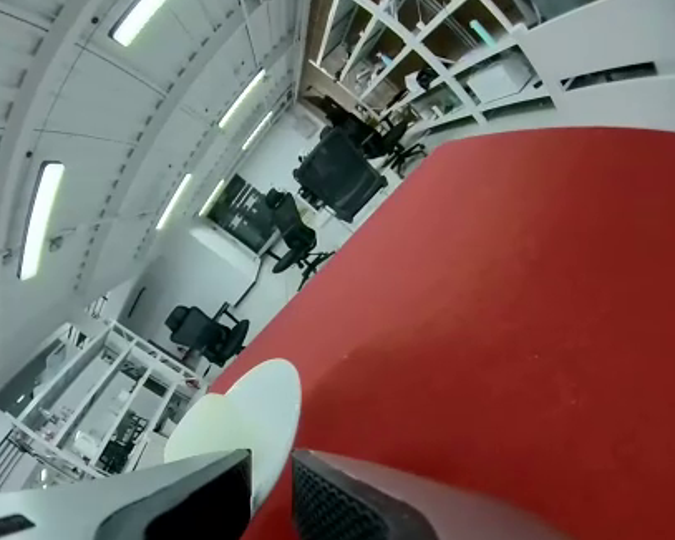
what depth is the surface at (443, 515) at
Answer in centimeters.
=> The depth of the surface at (443, 515) is 4.7 centimeters.
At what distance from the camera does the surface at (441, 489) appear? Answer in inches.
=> Looking through the camera, the surface at (441, 489) is about 2.4 inches away.
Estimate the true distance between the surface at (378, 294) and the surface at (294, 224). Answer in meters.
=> The vector from the surface at (378, 294) to the surface at (294, 224) has a length of 2.355 meters.
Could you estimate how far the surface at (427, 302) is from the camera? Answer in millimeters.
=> The distance between the lens and the surface at (427, 302) is 187 millimeters.
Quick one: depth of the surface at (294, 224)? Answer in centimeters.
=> The surface at (294, 224) sits 250.1 centimeters from the camera.
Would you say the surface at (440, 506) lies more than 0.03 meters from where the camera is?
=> Yes.
